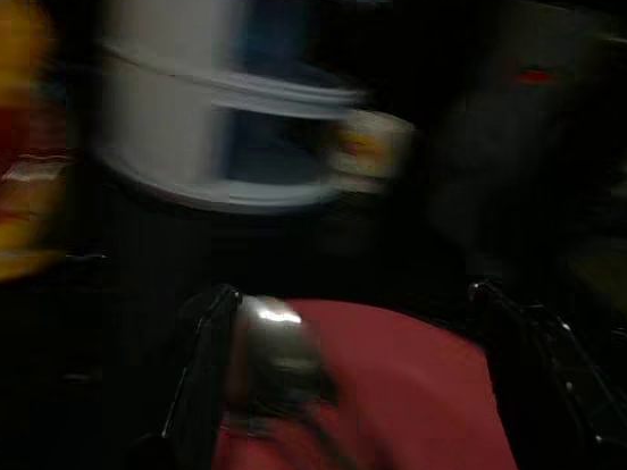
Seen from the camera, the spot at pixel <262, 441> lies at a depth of 18.7cm.
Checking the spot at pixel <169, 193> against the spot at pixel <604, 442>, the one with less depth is the spot at pixel <604, 442>.
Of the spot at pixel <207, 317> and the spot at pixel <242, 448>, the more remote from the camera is the spot at pixel <242, 448>.
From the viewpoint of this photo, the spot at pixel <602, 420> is 6.5cm away.
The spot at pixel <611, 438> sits 6.2cm from the camera.
